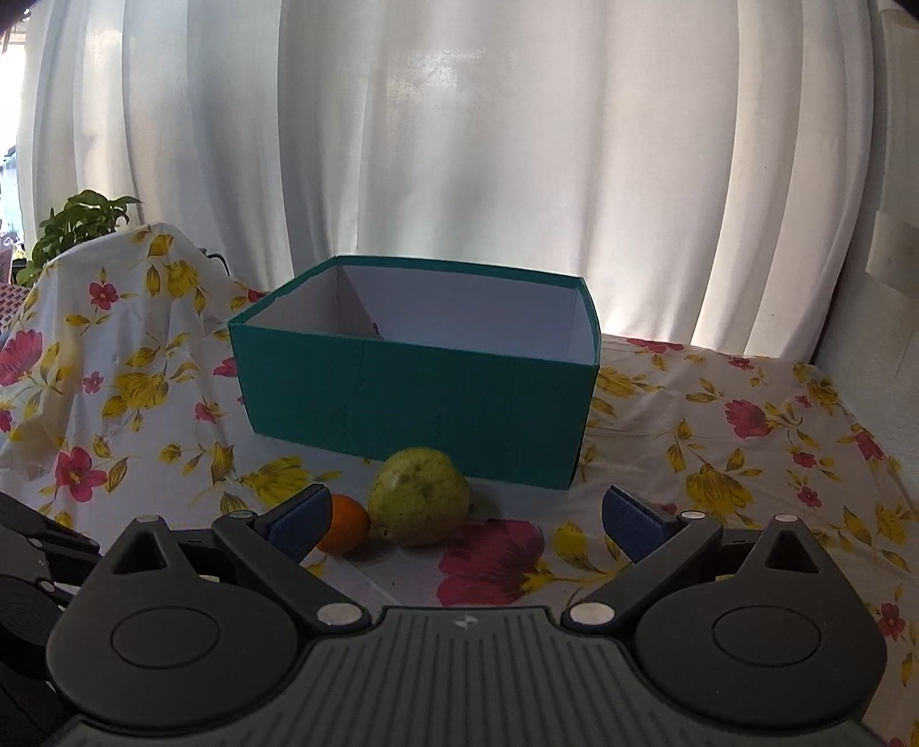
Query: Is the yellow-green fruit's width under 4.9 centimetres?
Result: no
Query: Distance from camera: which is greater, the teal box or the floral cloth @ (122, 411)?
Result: the floral cloth
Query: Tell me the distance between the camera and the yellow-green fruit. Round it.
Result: ~25 centimetres
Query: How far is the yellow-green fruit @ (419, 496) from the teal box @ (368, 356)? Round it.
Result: ~10 centimetres
